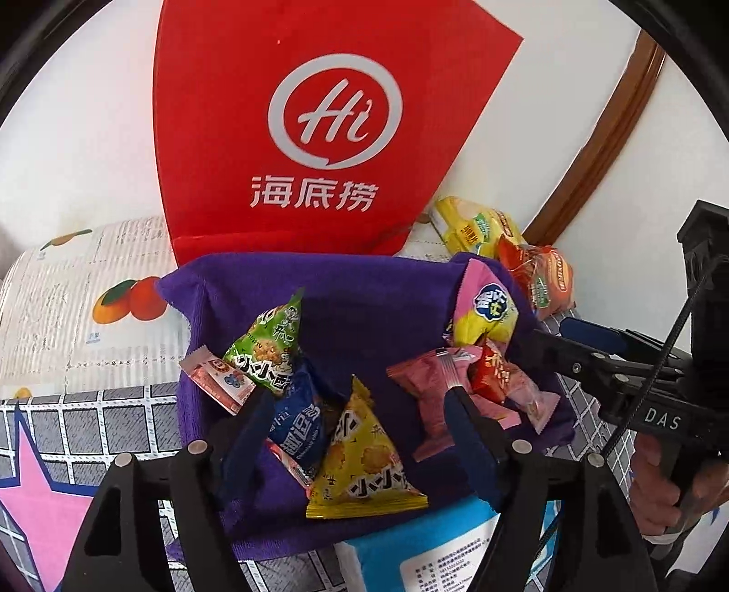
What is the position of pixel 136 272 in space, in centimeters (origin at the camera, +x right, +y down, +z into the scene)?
(-21.6, -2.8, 20.3)

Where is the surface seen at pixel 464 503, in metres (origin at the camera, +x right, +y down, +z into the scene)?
(0.060, 0.119, 0.123)

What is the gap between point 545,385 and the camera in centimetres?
24.6

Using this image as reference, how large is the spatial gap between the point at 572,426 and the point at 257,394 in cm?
30.2

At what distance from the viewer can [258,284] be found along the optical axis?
8.41 inches

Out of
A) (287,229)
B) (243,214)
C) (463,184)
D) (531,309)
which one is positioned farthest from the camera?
(463,184)

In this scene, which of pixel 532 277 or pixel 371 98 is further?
pixel 532 277

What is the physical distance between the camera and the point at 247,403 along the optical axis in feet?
0.30

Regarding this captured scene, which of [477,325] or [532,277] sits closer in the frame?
[477,325]

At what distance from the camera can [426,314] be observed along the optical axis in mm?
272

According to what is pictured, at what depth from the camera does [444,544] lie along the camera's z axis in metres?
0.10

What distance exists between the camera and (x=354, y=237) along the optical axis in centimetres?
24.9

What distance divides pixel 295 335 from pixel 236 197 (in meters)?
0.11

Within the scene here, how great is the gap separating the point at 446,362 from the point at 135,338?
0.797 feet

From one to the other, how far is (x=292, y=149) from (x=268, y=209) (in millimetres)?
53

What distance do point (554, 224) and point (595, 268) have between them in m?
0.14

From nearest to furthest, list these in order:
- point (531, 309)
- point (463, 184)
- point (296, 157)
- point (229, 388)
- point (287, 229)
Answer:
point (229, 388)
point (296, 157)
point (287, 229)
point (531, 309)
point (463, 184)

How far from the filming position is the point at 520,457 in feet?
0.20

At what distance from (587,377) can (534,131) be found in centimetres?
44.3

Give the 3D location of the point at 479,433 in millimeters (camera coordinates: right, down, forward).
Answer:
(37, 43, 77)

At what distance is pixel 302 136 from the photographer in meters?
0.15

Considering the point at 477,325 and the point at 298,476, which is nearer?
the point at 298,476

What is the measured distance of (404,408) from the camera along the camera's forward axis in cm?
20.8
